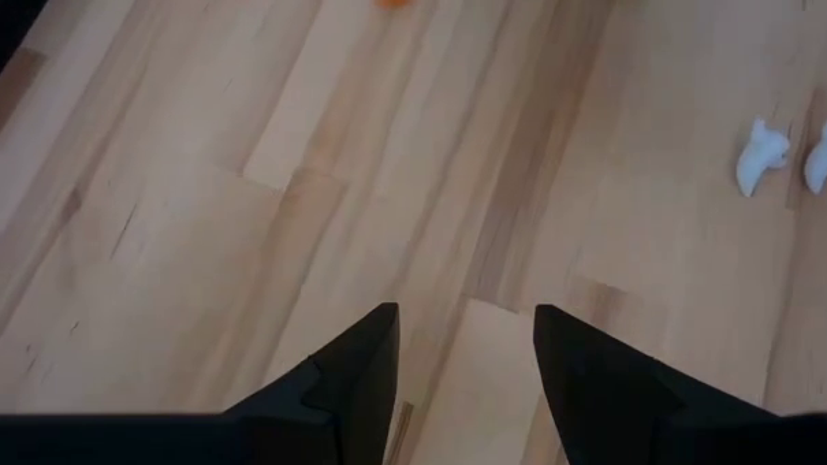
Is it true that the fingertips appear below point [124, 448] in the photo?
no
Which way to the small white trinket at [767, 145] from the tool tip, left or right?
right
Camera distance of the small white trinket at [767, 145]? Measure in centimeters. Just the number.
21
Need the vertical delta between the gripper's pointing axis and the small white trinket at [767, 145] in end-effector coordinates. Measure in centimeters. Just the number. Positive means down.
-3
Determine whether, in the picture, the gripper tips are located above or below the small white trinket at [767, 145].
below
